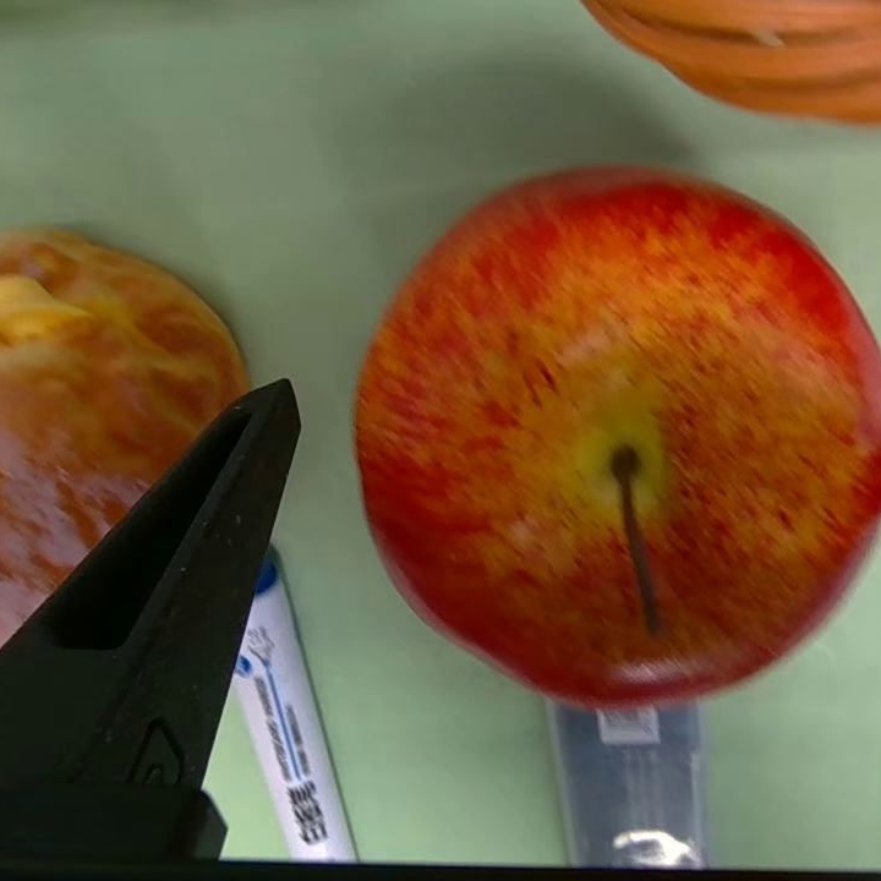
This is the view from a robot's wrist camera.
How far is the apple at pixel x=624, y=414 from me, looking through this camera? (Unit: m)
0.095m
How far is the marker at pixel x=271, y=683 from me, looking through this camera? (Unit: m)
0.180m
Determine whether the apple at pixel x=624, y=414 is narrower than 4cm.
nope
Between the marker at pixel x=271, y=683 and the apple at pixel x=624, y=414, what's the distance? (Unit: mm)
124mm
